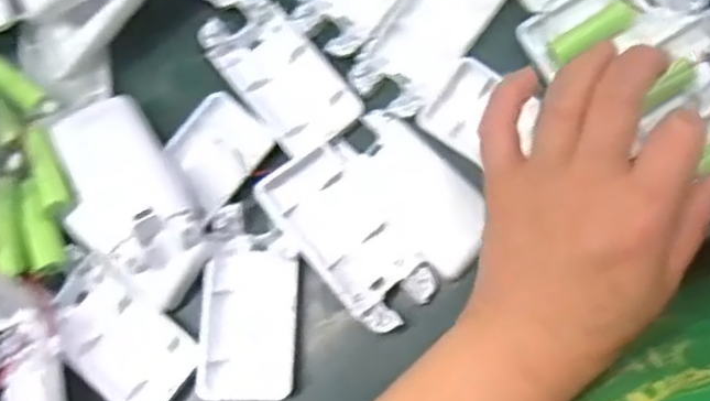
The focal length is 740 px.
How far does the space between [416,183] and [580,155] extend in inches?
4.46

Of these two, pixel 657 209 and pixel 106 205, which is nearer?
pixel 657 209

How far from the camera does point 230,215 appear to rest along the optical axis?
390 mm

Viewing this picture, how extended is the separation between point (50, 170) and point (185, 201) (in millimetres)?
69

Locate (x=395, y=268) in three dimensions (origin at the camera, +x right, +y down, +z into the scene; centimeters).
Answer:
(2.1, 3.4, 37.9)

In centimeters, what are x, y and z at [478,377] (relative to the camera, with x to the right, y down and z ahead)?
(5.1, 7.2, 30.3)

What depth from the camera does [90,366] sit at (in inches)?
15.38

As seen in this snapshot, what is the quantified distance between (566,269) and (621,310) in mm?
27

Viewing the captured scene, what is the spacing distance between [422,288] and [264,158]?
4.17 inches

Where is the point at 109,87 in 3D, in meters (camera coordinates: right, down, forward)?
(-0.133, -0.062, 0.414)

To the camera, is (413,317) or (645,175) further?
(413,317)

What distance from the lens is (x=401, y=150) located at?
0.382 meters

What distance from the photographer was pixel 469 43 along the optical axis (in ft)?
1.293

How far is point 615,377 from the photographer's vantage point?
32.6cm

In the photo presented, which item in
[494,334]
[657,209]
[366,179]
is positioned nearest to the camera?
[657,209]

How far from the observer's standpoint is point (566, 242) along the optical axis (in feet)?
0.951

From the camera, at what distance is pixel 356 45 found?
39.9 centimetres

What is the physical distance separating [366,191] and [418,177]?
1.11 inches

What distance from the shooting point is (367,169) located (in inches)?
15.04

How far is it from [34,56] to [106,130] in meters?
0.069

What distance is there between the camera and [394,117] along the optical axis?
0.386m

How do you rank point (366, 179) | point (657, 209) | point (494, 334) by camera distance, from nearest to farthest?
point (657, 209), point (494, 334), point (366, 179)

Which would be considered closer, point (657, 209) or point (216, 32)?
point (657, 209)
